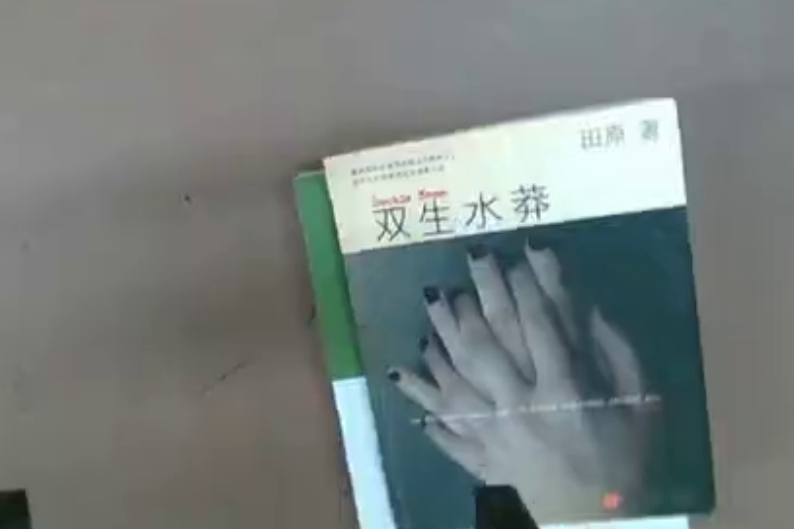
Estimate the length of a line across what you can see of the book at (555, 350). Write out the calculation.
Actual size ≈ 18.3 cm
Edge pixels: (333, 379), (697, 333)
Size in the image = √((697 - 333)² + (379 - 333)²) = 367 px
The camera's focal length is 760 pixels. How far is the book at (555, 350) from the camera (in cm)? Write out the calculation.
Distance from the camera = focal length · actual size / size in the image = 760 · 18.3 / 367 = 37.9 cm
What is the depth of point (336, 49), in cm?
42.4
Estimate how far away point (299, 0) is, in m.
0.42
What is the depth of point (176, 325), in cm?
46.7
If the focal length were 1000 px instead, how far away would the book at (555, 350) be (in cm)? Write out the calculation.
Distance from the camera = focal length · actual size / size in the image = 1000 · 18.3 / 367 = 49.9 cm
